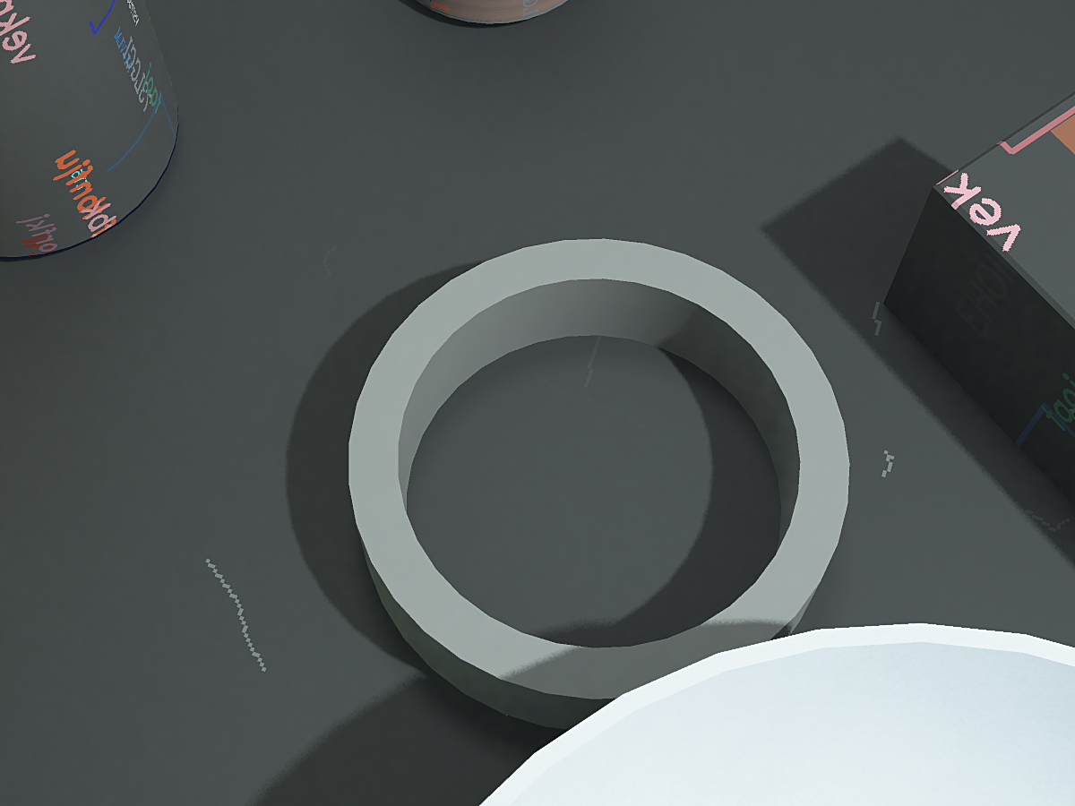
Estimate the true distance between the surface at (212, 361) and the surface at (72, 547). around 48 millimetres
what depth is the surface at (72, 547) at around 312 millimetres
Measure the straight-line distance from the surface at (785, 368) to the surface at (553, 200). around 74 millimetres
Please tell me the depth of the surface at (785, 368) as seen from the camera. around 304 millimetres
Please tell me the depth of the surface at (917, 253) as seen from the camera. around 313 millimetres
How far is the surface at (553, 200) from where the picture was taken? around 348 millimetres
Measure the straight-line distance from the surface at (917, 253) to the surface at (628, 146). around 75 millimetres
